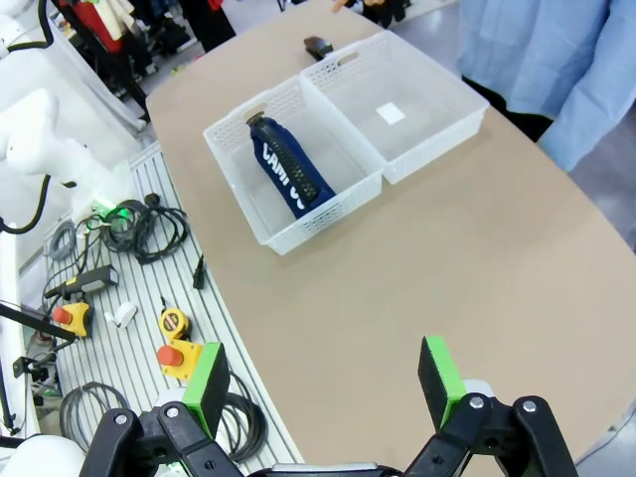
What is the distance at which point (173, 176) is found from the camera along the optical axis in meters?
0.71

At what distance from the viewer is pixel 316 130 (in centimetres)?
66.3

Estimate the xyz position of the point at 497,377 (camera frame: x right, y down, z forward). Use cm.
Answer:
(23.9, 17.7, 42.1)

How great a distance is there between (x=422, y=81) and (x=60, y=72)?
1717mm

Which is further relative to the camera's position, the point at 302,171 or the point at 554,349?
the point at 302,171

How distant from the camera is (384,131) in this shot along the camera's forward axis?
62.7 cm

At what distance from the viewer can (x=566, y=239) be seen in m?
0.47

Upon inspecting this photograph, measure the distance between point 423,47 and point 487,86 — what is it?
1.67 meters

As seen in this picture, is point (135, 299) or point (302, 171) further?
point (135, 299)

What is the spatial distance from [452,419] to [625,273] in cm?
55.2

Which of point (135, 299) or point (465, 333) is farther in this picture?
point (135, 299)

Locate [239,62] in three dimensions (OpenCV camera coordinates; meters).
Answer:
(-0.202, -0.470, 0.833)

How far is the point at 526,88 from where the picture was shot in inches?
21.76

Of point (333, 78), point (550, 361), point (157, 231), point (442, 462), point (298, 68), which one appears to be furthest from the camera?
point (157, 231)

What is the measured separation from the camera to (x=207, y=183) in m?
0.68

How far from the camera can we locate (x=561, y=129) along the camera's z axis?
1.660 feet

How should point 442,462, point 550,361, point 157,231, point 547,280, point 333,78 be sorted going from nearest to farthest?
point 442,462 → point 550,361 → point 547,280 → point 333,78 → point 157,231

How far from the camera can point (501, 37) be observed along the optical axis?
1.712ft

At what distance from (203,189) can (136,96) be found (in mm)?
1748

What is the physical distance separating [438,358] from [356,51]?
0.68 metres

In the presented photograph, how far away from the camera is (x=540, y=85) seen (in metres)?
0.52

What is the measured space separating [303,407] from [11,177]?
2006 millimetres

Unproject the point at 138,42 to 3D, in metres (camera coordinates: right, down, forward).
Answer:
(-1.440, -1.622, 2.315)
